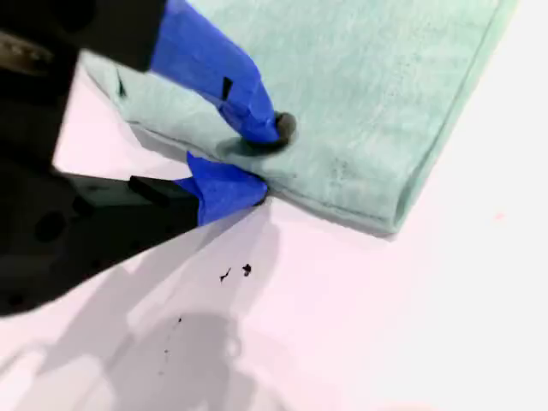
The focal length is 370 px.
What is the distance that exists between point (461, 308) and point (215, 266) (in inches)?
3.17

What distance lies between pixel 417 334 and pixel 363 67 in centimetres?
9.8

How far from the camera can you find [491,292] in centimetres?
10.8

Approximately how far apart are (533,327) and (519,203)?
4.0 cm

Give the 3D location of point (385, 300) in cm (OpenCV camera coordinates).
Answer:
(2.9, 3.5, 11.5)

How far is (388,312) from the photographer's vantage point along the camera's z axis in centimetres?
11.3

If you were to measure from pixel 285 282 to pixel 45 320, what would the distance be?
0.091 metres

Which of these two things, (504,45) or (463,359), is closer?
(463,359)

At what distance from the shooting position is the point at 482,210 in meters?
0.119

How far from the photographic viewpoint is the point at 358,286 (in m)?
0.119

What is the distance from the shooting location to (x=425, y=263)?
0.116 m

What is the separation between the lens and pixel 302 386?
110 millimetres

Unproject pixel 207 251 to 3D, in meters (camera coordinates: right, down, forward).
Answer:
(-0.031, 0.022, 0.136)

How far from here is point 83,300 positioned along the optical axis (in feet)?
0.457

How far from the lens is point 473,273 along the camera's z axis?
0.111m

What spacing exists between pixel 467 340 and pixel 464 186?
52 mm

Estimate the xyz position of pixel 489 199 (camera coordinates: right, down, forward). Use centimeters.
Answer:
(6.3, 0.0, 12.0)

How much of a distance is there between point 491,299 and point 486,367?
0.065 ft

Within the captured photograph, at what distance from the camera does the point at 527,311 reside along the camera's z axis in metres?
0.104
